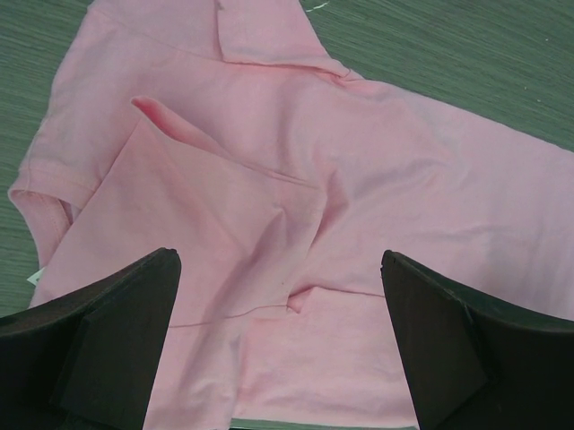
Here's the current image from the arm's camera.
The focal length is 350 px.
Q: Any idea how far the spot at (59, 230) is from the spot at (529, 46) (m)?
A: 0.470 m
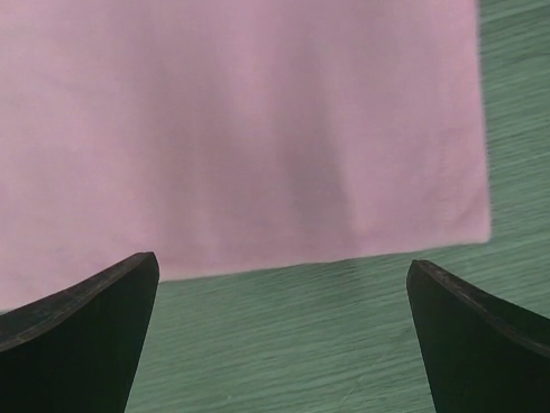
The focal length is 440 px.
Q: Any idea how far the spot at (21, 237) is from the spot at (344, 288) (m)?
A: 0.162 m
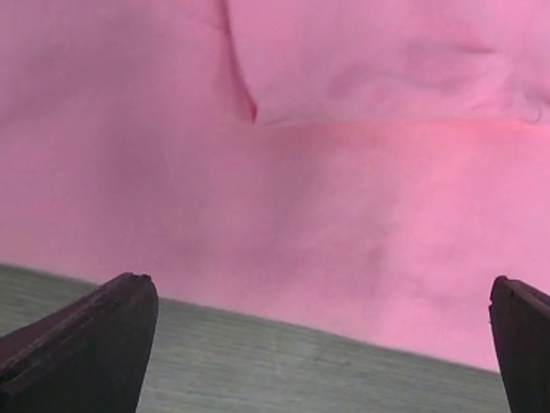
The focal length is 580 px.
Q: Any idea how far the spot at (209, 364) is from the spot at (238, 179) (m)?
A: 0.065 m
